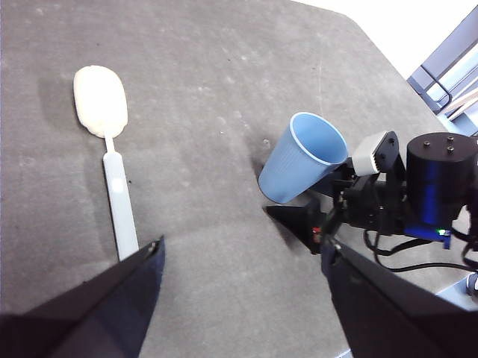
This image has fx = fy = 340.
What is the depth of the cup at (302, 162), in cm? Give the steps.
Physical size ≈ 7.1 cm
Edges: (275, 146), (325, 175)
Size in the image = √((325 − 275)² + (175 − 146)²) = 58 px
Depth = focal length × physical size ÷ size in the image = 340 × 7.1 ÷ 58 = 41.6 cm
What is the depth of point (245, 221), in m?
0.423
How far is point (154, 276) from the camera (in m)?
0.116
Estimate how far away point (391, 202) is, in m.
0.354
